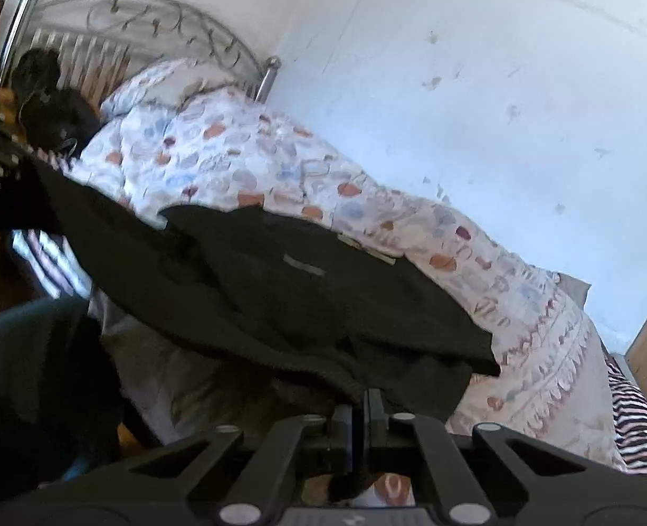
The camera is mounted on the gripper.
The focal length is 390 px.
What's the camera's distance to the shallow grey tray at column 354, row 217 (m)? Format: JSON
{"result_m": null}
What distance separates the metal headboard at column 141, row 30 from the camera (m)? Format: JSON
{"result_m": 1.35}
